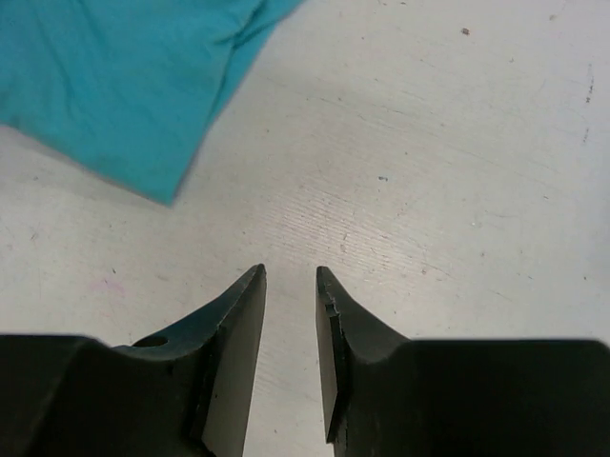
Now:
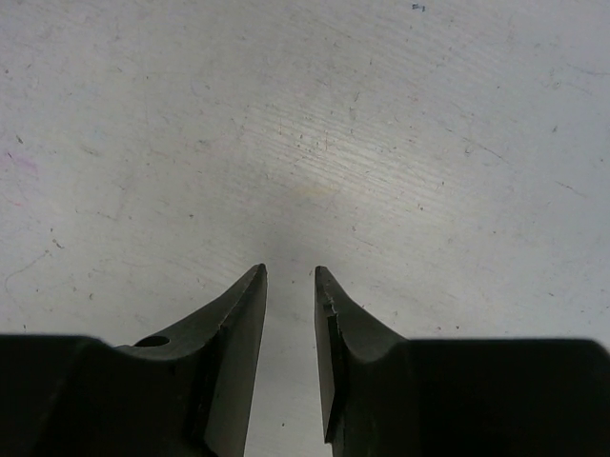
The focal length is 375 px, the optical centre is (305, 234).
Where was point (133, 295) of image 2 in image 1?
hidden
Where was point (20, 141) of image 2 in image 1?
[114, 271]
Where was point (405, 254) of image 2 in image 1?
hidden
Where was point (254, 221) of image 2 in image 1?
[276, 324]
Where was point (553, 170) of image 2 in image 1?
[485, 282]
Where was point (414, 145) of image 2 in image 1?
[386, 268]
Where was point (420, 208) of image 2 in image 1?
[394, 312]
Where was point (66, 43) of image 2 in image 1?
[151, 207]
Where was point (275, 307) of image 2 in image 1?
[292, 389]
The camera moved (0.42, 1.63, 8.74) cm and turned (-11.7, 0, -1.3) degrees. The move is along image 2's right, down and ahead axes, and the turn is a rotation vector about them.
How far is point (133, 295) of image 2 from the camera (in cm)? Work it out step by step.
Match in image 1: hidden, so can't triangulate
Depth by eye ≈ 20.4 cm
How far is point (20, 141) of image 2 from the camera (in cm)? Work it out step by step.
Match in image 1: (114, 271)
Lens distortion: small
Without the rotation = (114, 271) rotated by (11.7, 0, 1.3) degrees = (114, 190)
Disparity in x = 114 - 20 = 94 px
Pixels from centre = 114 - 305 = -191 px
Depth = (focal length · move right - pixels from centre · move ahead) / disparity = (375 · 0.42 - (-191) · 8.74) / 94 = (157.5 - (-1669.34)) / 94 = 1826.84 / 94 = 19.4 cm
